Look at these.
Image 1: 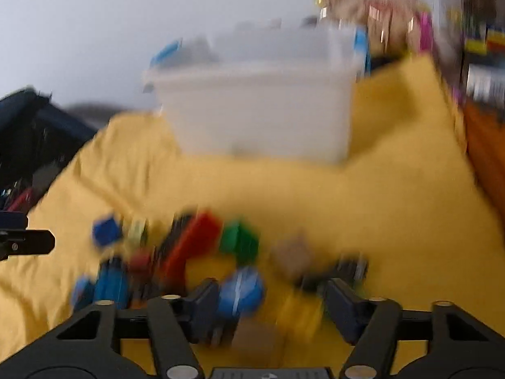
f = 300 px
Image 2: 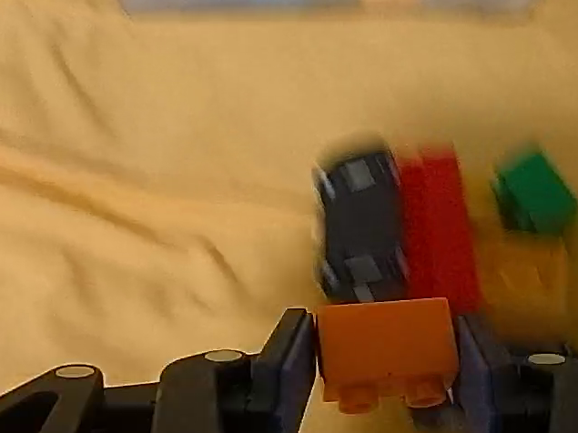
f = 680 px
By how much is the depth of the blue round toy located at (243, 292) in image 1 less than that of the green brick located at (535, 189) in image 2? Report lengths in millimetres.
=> 40 mm
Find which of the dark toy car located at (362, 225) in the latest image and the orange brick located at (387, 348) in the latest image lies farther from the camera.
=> the dark toy car
